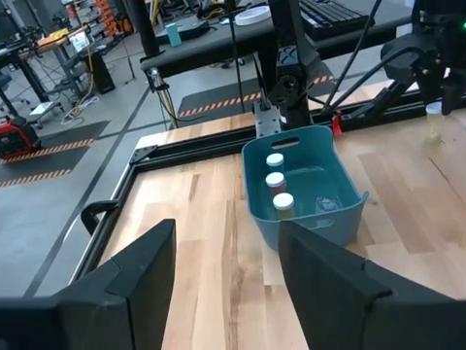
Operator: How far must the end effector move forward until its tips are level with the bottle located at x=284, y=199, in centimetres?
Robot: 29.7 centimetres
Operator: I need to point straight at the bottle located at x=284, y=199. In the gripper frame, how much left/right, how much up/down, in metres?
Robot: right 0.105 metres; down 0.118 metres
